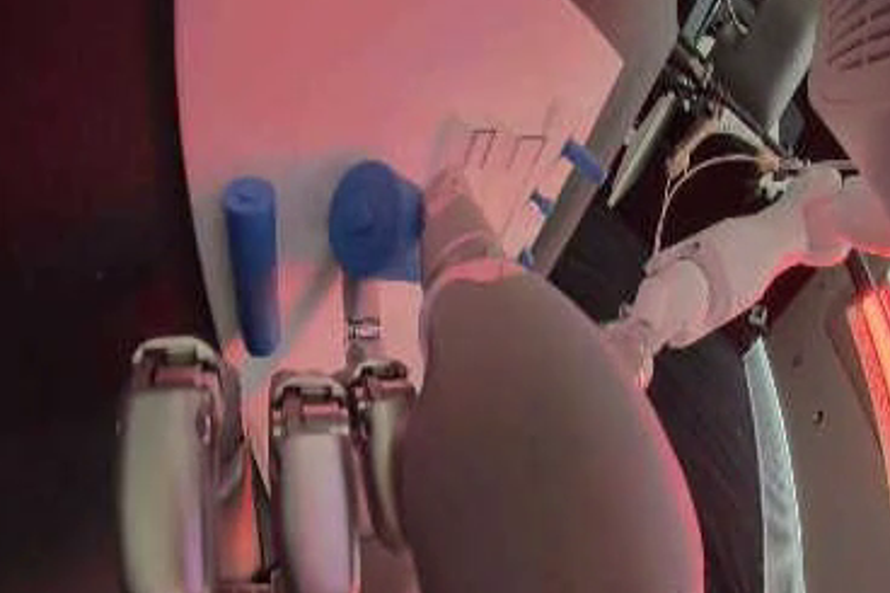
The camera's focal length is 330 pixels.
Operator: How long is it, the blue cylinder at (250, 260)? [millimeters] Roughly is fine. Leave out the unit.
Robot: 47
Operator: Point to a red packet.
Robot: Not found.
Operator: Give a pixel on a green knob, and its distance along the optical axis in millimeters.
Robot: No green knob in view.
